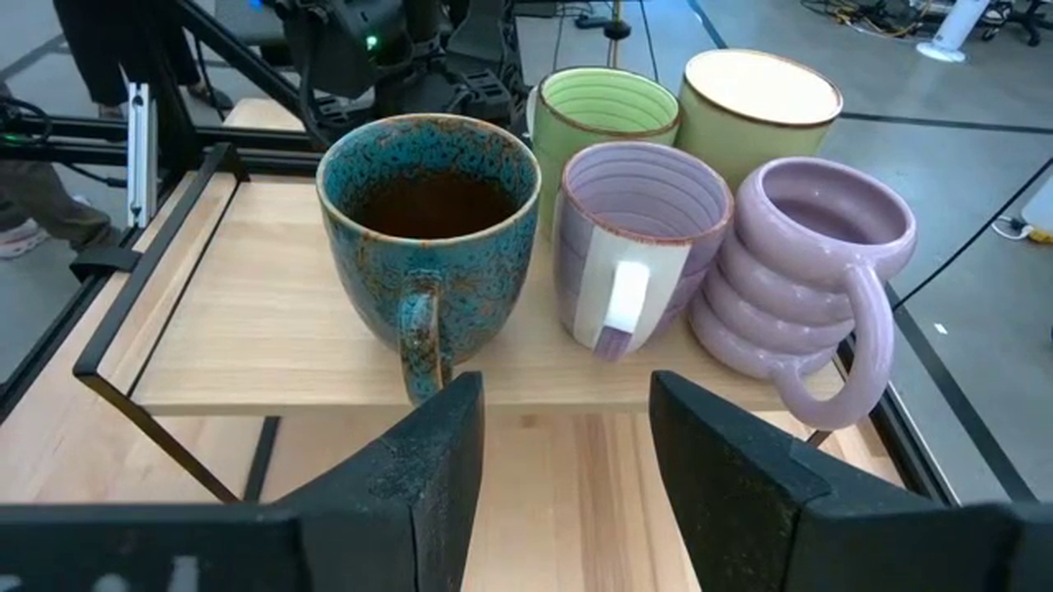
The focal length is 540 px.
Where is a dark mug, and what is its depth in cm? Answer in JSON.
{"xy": [430, 175], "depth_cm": 27.7}
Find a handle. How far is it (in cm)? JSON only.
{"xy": [425, 364], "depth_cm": 19.8}
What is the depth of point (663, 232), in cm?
30.6
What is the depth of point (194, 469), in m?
0.320
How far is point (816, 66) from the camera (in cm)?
349.2
